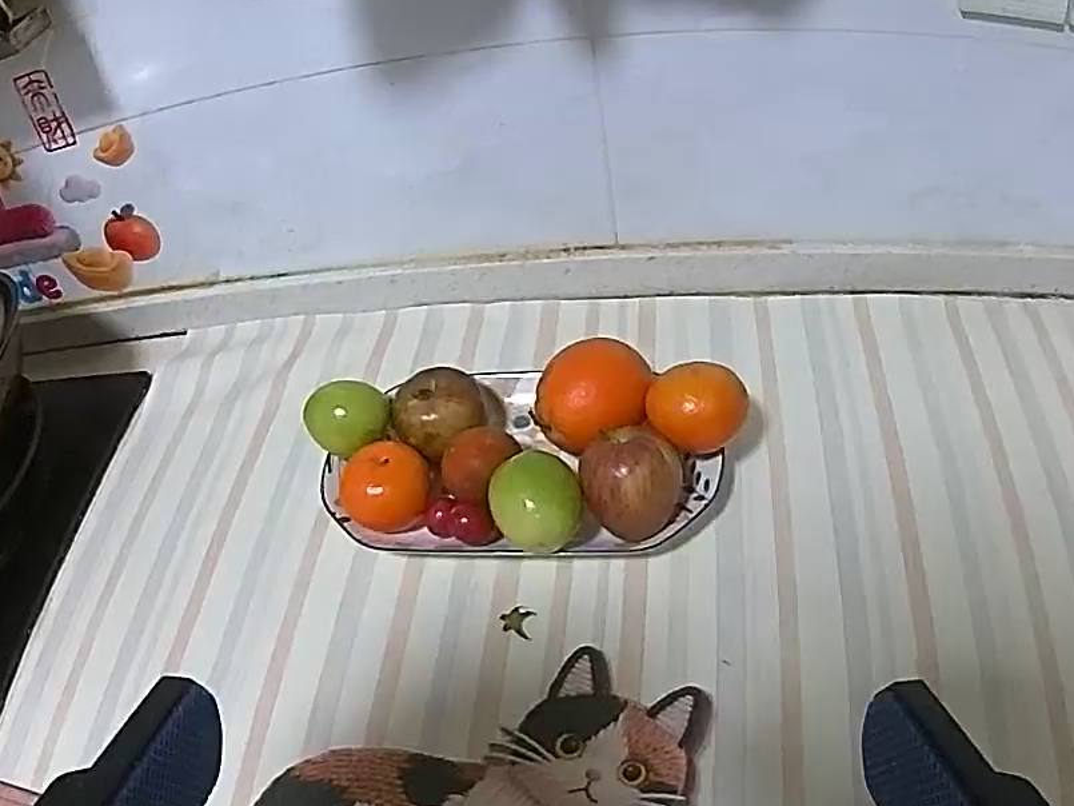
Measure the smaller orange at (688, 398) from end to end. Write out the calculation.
True size ≈ 6.0 cm
Edges: (658, 378), (738, 431)
Size in the image = √((738 - 658)² + (431 - 378)²) = 96 px
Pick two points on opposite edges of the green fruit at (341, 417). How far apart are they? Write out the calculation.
True size ≈ 5.7 cm
Edges: (311, 435), (382, 394)
Size in the image = √((382 - 311)² + (435 - 394)²) = 82 px
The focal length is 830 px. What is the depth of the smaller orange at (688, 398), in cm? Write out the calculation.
Distance from the camera = focal length × true size / size in the image = 830 × 6.0 / 96 = 51.9 cm
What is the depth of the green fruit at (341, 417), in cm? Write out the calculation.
Distance from the camera = focal length × true size / size in the image = 830 × 5.7 / 82 = 57.7 cm
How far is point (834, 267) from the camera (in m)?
0.647
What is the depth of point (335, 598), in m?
0.538
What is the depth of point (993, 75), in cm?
49.9
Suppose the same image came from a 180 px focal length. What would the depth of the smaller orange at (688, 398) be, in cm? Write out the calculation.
Distance from the camera = focal length × true size / size in the image = 180 × 6.0 / 96 = 11.2 cm
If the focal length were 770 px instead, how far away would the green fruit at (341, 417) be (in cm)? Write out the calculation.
Distance from the camera = focal length × true size / size in the image = 770 × 5.7 / 82 = 53.5 cm
